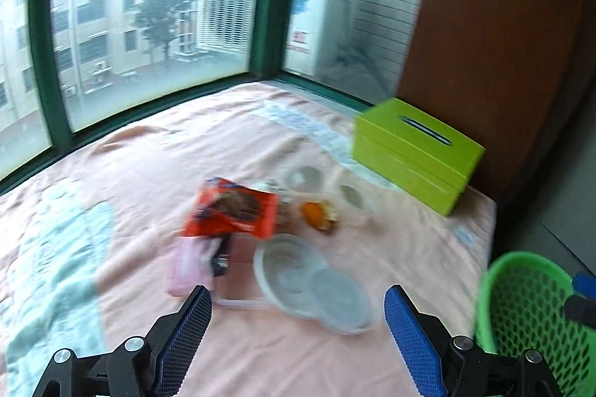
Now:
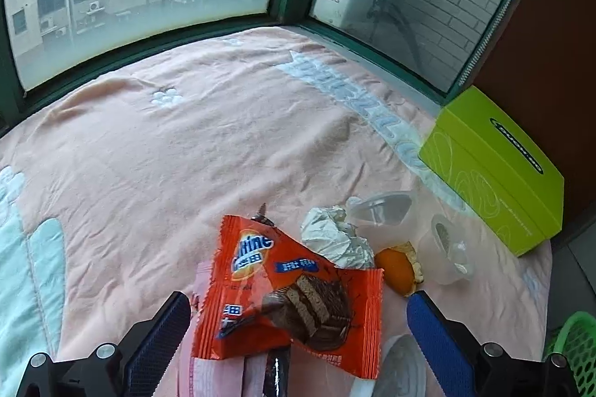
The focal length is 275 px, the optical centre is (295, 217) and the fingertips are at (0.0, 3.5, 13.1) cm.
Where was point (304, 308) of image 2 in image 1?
[232, 201]
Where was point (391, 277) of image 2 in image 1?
[309, 217]
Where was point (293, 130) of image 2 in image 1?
[257, 149]
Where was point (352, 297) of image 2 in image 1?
[261, 203]
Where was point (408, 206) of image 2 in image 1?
[321, 176]
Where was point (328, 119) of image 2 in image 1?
[282, 140]
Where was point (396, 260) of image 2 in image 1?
[312, 207]
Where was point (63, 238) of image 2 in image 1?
[112, 210]
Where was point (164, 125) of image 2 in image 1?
[175, 152]
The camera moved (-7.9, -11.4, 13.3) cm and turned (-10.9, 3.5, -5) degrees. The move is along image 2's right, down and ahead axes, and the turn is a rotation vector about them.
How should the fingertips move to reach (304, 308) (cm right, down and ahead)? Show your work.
Match in image 1: (232, 201)
Lens distortion: small
With the camera's turn undone = (232, 201) rotated by (10.9, -3.5, 5) degrees = (216, 140)
Parallax in y = 140 - 308 = -168 px
Pixels from centre = 140 - 217 = -77 px
Depth = (focal length × move down - pixels from centre × move ahead) / parallax = (275 × (-11.4) - (-77) × 13.3) / (-168) = (-3135 - (-1024.1)) / (-168) = -2110.9 / (-168) = 12.6 cm
Right of the camera = (x - centre x) × depth / focal length = (304 - 295) × 12.6 / 275 = 0.4 cm
Down from the camera = (y - centre y) × depth / focal length = (308 - 217) × 12.6 / 275 = 4.2 cm
From the fingertips = (right, down, depth) - fingertips = (0.4, 4.2, 12.6) - (0.0, 3.5, 13.1) = (0.4, 0.7, -0.5) cm
Between the fingers? yes
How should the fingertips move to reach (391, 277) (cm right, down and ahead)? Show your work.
Match in image 1: (309, 217)
Lens distortion: small
With the camera's turn undone = (309, 217) rotated by (10.9, -3.5, 5) degrees = (295, 165)
Parallax in y = 165 - 277 = -112 px
Pixels from centre = 165 - 217 = -52 px
Depth = (focal length × move down - pixels from centre × move ahead) / parallax = (275 × (-11.4) - (-52) × 13.3) / (-112) = (-3135 - (-691.6)) / (-112) = -2443.4 / (-112) = 21.8 cm
Right of the camera ≈ 8.1 cm
Down from the camera ≈ 5.1 cm
From the fingertips = (right, down, depth) - fingertips = (8.1, 5.1, 21.8) - (0.0, 3.5, 13.1) = (8.1, 1.6, 8.7) cm
Between the fingers? no
